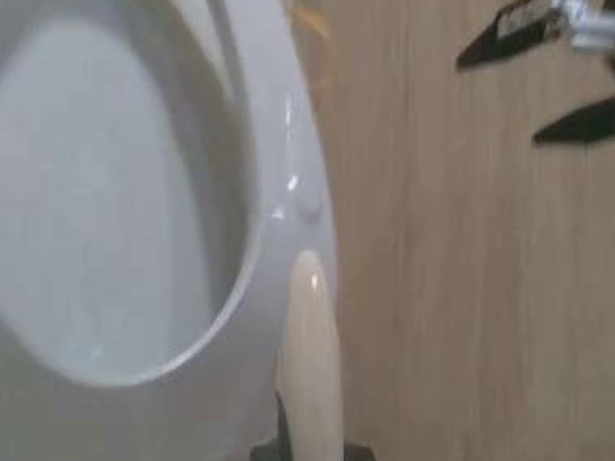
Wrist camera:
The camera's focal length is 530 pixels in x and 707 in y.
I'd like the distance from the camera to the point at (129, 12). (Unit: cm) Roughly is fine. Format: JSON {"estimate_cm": 46}
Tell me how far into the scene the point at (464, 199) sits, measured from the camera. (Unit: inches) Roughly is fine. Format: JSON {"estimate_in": 28}
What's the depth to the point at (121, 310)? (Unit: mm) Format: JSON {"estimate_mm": 392}
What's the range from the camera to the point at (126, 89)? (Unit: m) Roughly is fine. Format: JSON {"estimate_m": 0.44}
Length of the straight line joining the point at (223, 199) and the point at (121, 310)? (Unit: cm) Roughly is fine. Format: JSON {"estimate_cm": 12}
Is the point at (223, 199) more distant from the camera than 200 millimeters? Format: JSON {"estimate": true}
